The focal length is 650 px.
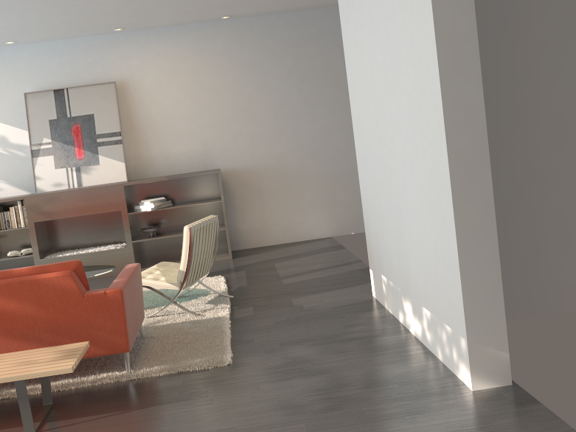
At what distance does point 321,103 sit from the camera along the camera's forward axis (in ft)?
29.6

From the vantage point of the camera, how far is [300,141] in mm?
9048

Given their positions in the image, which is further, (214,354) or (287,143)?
(287,143)

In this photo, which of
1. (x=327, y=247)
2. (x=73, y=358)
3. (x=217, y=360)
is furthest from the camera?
(x=327, y=247)

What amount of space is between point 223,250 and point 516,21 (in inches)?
213

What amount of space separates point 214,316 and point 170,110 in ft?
13.4

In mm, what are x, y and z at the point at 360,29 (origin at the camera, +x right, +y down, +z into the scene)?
(536, -1384, 4856)

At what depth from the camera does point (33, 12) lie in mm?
6896

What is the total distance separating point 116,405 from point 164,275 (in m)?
2.07

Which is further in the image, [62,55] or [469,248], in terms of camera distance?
[62,55]

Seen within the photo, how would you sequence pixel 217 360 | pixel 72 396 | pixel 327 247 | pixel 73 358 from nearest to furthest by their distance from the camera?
1. pixel 73 358
2. pixel 72 396
3. pixel 217 360
4. pixel 327 247

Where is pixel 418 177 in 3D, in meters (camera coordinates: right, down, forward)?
(0.78, -0.23, 3.95)

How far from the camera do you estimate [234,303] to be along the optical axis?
610 centimetres

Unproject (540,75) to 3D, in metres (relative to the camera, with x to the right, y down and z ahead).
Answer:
(1.71, -0.95, 4.48)

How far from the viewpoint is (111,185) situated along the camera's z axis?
8.17m

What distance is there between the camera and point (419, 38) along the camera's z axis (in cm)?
357

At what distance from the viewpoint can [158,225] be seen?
881 centimetres

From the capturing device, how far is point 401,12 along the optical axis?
382 cm

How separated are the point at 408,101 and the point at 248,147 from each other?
522cm

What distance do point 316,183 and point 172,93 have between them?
233cm

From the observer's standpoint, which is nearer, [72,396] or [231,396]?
[231,396]

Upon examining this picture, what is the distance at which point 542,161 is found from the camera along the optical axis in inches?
179

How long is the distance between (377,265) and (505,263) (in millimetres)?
1107
